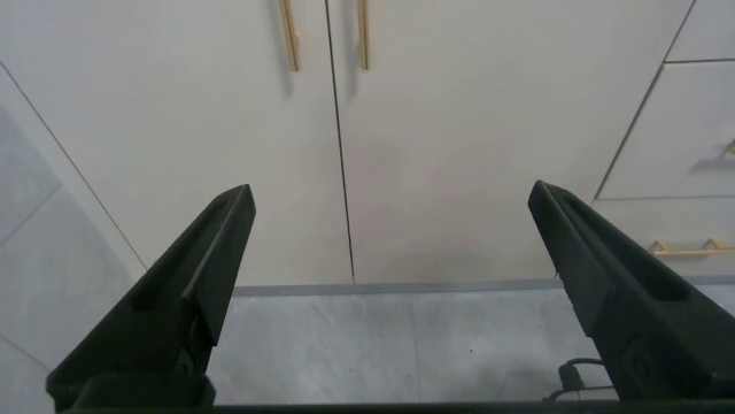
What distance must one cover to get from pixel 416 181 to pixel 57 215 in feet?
1.74

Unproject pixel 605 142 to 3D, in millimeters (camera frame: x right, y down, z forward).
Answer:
(335, -95, 510)

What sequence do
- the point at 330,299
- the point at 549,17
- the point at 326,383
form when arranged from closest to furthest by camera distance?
the point at 549,17
the point at 326,383
the point at 330,299

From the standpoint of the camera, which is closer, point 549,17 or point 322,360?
point 549,17

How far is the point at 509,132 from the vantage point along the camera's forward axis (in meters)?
0.50

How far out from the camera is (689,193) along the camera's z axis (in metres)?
0.57

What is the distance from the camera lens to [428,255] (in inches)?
26.21

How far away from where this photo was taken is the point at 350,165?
53.1 cm

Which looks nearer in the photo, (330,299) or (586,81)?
(586,81)

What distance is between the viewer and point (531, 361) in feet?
2.31

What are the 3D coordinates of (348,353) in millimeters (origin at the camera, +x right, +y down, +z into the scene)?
(-29, 278, 727)

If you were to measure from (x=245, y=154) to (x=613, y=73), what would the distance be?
0.48m

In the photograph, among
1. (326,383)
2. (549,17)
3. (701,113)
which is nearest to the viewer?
(549,17)

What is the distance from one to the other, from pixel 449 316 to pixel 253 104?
0.56 metres

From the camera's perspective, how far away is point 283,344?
2.444ft

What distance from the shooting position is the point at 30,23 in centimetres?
40.0

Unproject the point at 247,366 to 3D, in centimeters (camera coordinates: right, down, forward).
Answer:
(-22.4, 30.0, 72.0)

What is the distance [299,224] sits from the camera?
23.97 inches

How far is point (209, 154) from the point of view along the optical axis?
51.6 cm

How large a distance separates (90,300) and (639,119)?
33.73 inches

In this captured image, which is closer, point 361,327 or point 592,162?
point 592,162

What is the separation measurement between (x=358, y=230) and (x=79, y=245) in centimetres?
44.1

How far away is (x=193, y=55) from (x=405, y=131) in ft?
0.88
